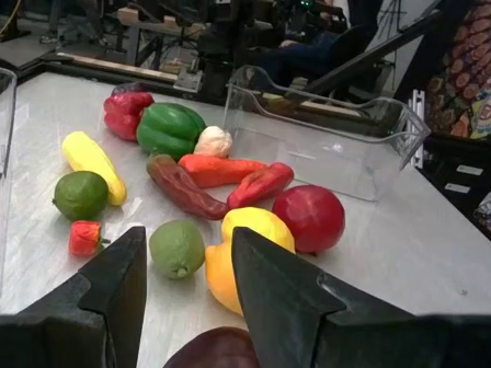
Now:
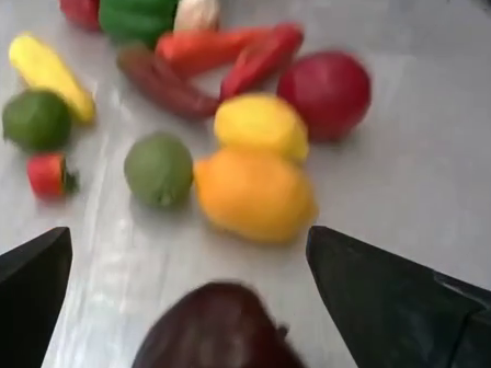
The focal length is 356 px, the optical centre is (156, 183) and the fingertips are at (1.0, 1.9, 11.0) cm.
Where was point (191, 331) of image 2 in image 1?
[206, 357]
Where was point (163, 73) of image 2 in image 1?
[185, 180]
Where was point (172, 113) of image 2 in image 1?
[188, 211]
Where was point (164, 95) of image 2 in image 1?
[185, 196]
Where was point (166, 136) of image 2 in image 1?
[187, 223]
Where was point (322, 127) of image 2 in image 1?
[306, 242]
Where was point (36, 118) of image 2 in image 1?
[86, 191]
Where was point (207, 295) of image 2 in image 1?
[218, 333]
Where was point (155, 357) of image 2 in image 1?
out of view
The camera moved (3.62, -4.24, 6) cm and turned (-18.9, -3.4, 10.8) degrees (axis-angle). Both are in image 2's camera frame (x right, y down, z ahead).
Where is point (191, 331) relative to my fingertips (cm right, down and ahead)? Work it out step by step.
In image 1: (206, 357)
Lens distortion: small
Corrected for the turn = (206, 357) rotated by (18.9, 3.4, -10.8) degrees = (241, 216)
Disparity in y = 216 - 331 = -115 px
Pixels from centre = 216 - 183 = 33 px
Depth = (focal length × move down - pixels from centre × move ahead) / disparity = (356 × (-4.24) - 33 × 6) / (-115) = (-1509.44 - 198) / (-115) = -1707.44 / (-115) = 14.8 cm
Right of the camera = (x - centre x) × depth / focal length = (191 - 156) × 14.8 / 356 = 1.5 cm
Down from the camera = (y - centre y) × depth / focal length = (331 - 183) × 14.8 / 356 = 6.2 cm
Offset = (right, down, depth) - fingertips = (1.5, 6.2, 14.8) - (1.0, 1.9, 11.0) = (0.5, 4.3, 3.8) cm
Between the fingers? no
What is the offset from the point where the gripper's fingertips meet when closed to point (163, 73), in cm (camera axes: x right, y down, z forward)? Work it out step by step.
In image 1: (185, 180)
Lens distortion: small
Corrected for the turn = (185, 180) rotated by (18.9, 3.4, -10.8) degrees = (196, 50)
Disparity in x = 196 - 163 = 33 px
Pixels from centre = 196 - 156 = 40 px
Depth = (focal length × move right - pixels from centre × move ahead) / disparity = (356 × 3.62 - 40 × 6) / 33 = (1288.72 - 240) / 33 = 1048.72 / 33 = 31.8 cm
Right of the camera = (x - centre x) × depth / focal length = (163 - 156) × 31.8 / 356 = 0.6 cm
Down from the camera = (y - centre y) × depth / focal length = (73 - 183) × 31.8 / 356 = -9.8 cm
Offset = (right, down, depth) - fingertips = (0.6, -9.8, 31.8) - (1.0, 1.9, 11.0) = (-0.4, -11.7, 20.8) cm
Between the fingers? no
